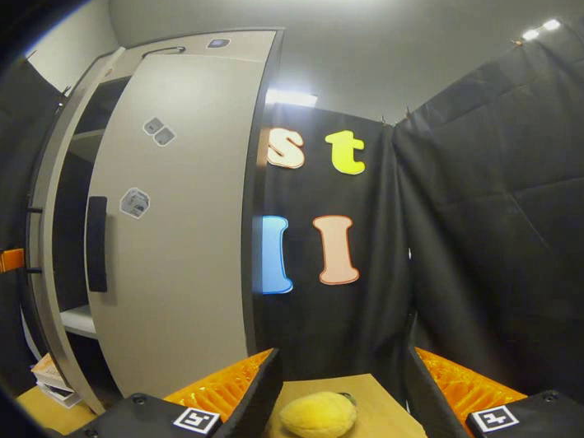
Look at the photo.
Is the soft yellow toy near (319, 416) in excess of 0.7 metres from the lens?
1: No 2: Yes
1: No
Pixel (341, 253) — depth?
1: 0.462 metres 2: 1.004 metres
2: 1.004 metres
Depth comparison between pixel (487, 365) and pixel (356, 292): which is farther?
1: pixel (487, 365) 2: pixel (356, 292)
2: pixel (356, 292)
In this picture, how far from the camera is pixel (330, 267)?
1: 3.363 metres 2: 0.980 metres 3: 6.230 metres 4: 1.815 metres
2: 0.980 metres
